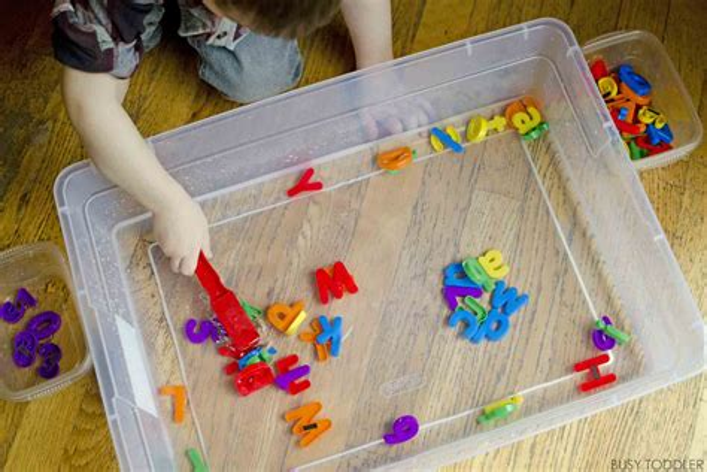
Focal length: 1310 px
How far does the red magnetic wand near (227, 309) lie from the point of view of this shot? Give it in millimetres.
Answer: 1417mm
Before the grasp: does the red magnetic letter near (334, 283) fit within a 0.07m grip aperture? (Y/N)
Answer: Y
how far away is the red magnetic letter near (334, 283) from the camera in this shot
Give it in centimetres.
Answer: 145cm
